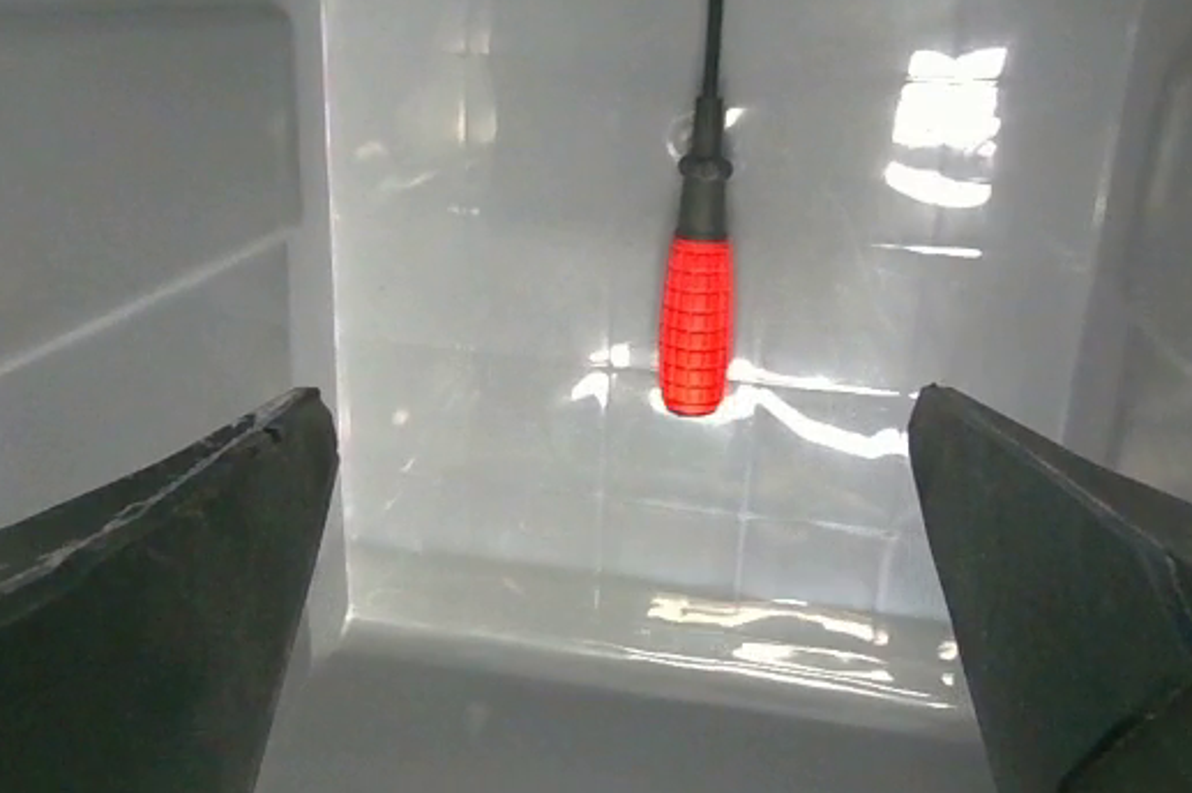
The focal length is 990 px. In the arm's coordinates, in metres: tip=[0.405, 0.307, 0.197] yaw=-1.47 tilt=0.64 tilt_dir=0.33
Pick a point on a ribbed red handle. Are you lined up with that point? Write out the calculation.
Ribbed red handle: at (695, 316)
Where the gripper would land if lowered vertically: (726, 206)
Gap right in the picture ≈ -0.008 m
Gap up in the picture ≈ -0.032 m
Picture right, in the arm's axes = (cos(yaw), sin(yaw)) = (cos(-1.47), sin(-1.47)) = (0.101, -0.995)
Picture up, in the arm's axes = (-sin(yaw), cos(yaw)) = (0.995, 0.101)
Move = gap right × picture right + gap up × picture up = -0.008 × (0.101, -0.995) + (-0.032) × (0.995, 0.101) = (-0.033, 0.005) m
Goal = tip + move = (0.405, 0.307) + (-0.033, 0.005) = (0.372, 0.312) m
Length of the move = √((-0.033)² + 0.005²) = 0.033 m
Lined up (within 0.02 m)? 0.033 ≥ 0.02, so no
